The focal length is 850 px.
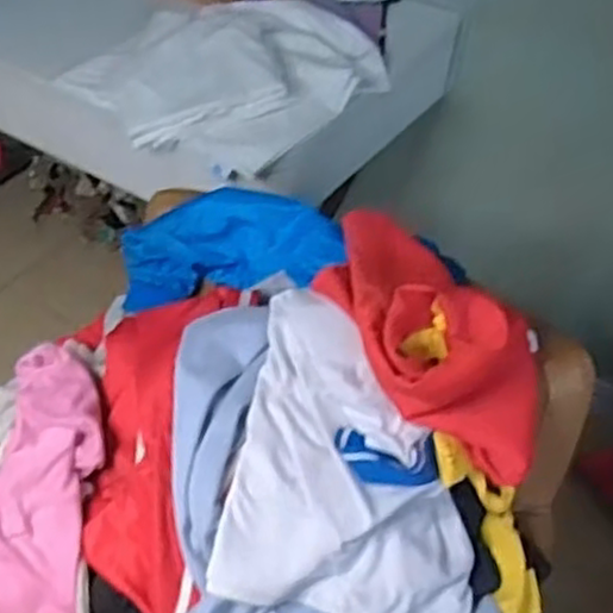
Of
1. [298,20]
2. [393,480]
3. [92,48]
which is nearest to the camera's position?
[393,480]

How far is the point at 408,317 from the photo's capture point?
0.82 metres

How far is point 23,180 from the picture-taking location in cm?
237.1

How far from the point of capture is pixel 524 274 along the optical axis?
5.905 feet

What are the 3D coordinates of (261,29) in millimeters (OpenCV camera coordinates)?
(-77, -445, 1415)

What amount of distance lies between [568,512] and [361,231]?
1.00 metres

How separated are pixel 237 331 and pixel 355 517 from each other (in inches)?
8.91

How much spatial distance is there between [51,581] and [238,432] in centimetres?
26.6

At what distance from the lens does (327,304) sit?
0.89 m

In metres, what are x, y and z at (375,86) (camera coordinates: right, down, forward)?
(0.103, -0.341, 1.386)

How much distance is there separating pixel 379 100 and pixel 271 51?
0.19 m

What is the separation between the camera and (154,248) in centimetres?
103.7

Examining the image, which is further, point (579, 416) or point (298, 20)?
point (298, 20)

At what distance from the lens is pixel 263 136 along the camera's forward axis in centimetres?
127.3

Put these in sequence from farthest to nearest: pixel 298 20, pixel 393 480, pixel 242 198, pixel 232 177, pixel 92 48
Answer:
pixel 92 48 → pixel 298 20 → pixel 232 177 → pixel 242 198 → pixel 393 480

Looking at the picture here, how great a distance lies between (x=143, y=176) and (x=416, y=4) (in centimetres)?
63.5

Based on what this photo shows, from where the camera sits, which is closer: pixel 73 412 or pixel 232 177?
pixel 73 412

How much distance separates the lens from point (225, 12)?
4.705 ft

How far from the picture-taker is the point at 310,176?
1331 millimetres

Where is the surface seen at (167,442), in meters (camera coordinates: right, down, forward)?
(-0.144, 0.140, 0.855)

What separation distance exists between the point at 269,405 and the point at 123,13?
1089 mm

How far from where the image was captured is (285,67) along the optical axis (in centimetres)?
135.5
